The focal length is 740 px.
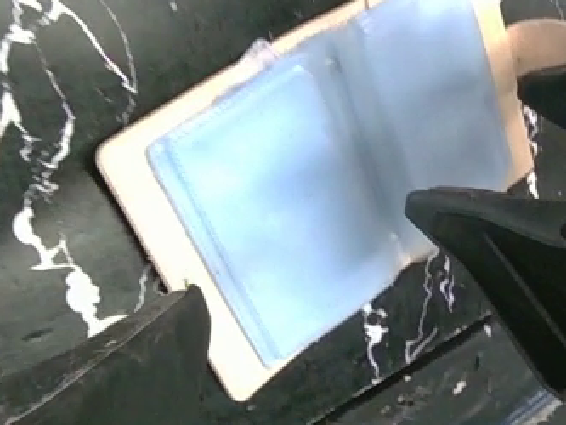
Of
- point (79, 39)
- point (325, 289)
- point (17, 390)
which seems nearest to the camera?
point (17, 390)

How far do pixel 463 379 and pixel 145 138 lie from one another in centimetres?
19.4

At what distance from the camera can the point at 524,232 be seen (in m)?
0.185

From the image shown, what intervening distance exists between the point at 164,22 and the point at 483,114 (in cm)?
13.0

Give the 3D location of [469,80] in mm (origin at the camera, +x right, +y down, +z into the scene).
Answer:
(71, -50, 272)

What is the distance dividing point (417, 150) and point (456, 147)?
0.020 m

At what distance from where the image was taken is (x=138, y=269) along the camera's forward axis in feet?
0.764

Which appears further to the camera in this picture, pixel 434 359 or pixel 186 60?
pixel 434 359

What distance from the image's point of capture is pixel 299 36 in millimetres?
234

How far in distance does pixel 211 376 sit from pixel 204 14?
0.392 ft

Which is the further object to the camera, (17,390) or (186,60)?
(186,60)

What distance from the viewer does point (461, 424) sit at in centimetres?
34.1

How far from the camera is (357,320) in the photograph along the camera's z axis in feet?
0.939

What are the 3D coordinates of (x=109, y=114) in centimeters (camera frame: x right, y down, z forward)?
(-4.7, -2.7, 21.5)

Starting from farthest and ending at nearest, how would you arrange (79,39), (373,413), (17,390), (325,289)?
(373,413), (325,289), (79,39), (17,390)

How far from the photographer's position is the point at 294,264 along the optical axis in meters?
0.256

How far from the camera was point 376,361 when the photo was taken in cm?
29.7

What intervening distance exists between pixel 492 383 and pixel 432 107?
0.153 meters

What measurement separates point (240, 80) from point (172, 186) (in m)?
0.038

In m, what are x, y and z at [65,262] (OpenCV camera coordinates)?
(-0.060, 0.014, 0.221)

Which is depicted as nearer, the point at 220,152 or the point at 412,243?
the point at 220,152

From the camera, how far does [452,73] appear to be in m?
0.266

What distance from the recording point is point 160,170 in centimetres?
22.5
